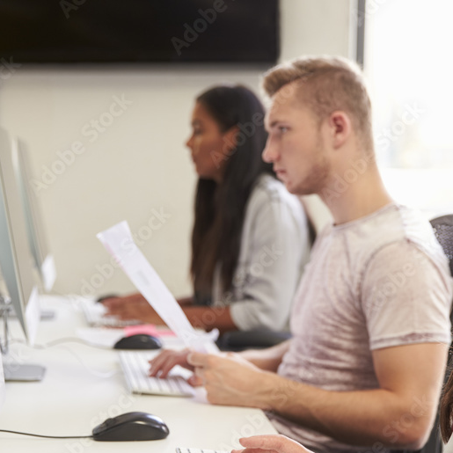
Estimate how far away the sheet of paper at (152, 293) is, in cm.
141.3
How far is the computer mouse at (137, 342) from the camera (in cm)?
197.0
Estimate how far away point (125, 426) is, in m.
1.212
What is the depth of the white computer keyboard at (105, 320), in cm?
243.4
